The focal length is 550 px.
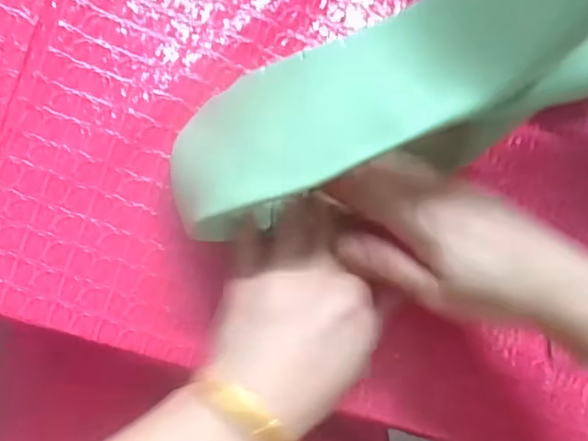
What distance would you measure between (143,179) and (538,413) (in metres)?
0.276

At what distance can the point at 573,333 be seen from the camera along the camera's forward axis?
0.834 ft

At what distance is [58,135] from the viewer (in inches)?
12.00

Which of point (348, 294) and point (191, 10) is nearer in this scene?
point (348, 294)

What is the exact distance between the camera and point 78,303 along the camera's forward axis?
11.43 inches

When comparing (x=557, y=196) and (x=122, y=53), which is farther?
(x=557, y=196)

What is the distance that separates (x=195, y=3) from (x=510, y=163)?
0.710ft

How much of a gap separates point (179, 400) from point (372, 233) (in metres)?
0.123

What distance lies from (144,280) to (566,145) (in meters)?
0.278

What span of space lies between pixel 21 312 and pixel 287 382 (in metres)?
0.153

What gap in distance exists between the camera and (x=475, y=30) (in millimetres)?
228

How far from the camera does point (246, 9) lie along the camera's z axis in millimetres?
342

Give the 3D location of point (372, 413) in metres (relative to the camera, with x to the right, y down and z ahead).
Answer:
(0.045, 0.114, 0.319)

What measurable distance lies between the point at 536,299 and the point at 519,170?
0.435 feet

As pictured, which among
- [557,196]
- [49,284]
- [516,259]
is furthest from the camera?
[557,196]

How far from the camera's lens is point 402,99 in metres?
0.238

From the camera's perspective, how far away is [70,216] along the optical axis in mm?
298

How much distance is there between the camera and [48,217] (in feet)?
0.968

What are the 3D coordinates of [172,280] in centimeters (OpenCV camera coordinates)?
(-6.9, 3.4, 30.4)

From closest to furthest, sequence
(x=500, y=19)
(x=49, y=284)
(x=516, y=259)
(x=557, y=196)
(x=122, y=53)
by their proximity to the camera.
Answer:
(x=500, y=19)
(x=516, y=259)
(x=49, y=284)
(x=122, y=53)
(x=557, y=196)

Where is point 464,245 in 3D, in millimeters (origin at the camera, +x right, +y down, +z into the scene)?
(77, 13, 262)

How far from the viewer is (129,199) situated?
0.308m

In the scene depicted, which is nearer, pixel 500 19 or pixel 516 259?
pixel 500 19
